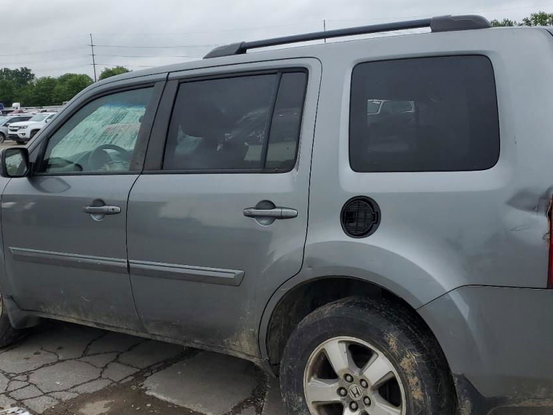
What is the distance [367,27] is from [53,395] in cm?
265

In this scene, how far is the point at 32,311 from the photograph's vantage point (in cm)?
429

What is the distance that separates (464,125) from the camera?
2.66 metres

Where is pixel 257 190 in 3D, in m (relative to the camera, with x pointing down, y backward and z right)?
(-0.08, -3.14, -0.09)

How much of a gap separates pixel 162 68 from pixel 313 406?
1.99m

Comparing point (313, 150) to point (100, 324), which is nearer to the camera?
point (313, 150)

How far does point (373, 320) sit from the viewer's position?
2769 mm

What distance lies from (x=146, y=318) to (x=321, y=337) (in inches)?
45.4

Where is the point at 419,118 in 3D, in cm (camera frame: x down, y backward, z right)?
(-36, -277, 58)

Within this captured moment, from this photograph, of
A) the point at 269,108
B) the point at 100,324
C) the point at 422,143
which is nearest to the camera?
the point at 422,143

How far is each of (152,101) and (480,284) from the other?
2.07m

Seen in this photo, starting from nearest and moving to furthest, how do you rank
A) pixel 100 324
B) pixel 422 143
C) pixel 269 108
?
pixel 422 143
pixel 269 108
pixel 100 324

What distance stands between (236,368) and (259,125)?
67.4 inches

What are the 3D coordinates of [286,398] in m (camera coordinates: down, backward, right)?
(0.87, -3.08, 0.05)

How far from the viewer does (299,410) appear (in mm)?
3027

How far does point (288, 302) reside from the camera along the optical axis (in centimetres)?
314

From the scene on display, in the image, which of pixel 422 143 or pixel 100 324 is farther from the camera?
pixel 100 324

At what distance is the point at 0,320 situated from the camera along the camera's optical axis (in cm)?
454

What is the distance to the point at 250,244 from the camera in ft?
10.3

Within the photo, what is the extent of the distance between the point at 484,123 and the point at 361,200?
57 cm

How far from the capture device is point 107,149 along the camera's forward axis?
392 cm

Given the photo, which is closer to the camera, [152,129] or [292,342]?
[292,342]

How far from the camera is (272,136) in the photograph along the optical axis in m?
3.19
